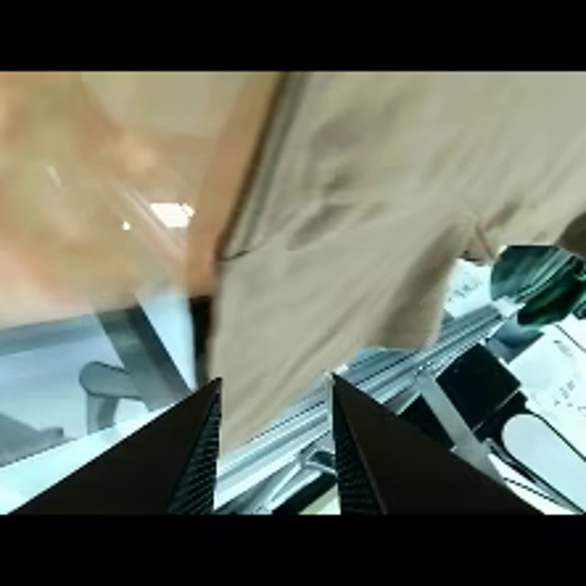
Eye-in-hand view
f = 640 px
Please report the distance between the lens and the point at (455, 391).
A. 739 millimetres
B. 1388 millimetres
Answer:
A
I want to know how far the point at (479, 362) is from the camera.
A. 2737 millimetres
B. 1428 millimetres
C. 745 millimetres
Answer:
C
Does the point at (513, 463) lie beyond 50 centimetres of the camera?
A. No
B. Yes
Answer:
B
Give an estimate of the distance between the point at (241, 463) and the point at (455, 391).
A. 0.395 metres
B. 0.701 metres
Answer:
A
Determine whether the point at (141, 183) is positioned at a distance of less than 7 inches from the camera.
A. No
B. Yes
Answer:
A
